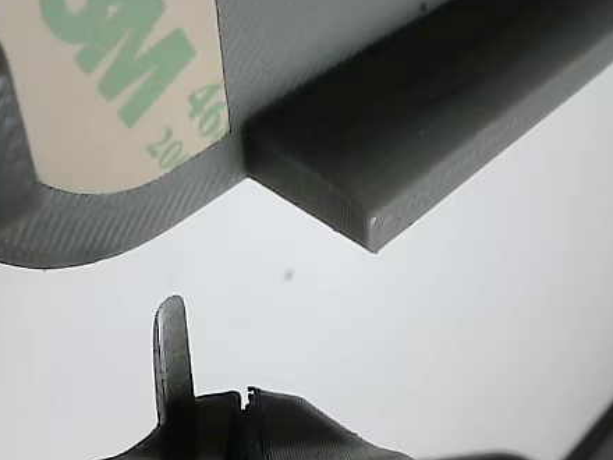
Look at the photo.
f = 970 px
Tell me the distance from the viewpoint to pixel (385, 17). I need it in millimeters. Around 135 mm.
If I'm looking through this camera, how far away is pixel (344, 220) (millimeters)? That's 116 mm.
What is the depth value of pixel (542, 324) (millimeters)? It's 417 mm away.
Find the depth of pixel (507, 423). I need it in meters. About 0.451 m.
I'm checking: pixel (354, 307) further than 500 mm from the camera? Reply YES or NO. NO
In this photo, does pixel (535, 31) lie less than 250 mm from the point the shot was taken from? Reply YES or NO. YES
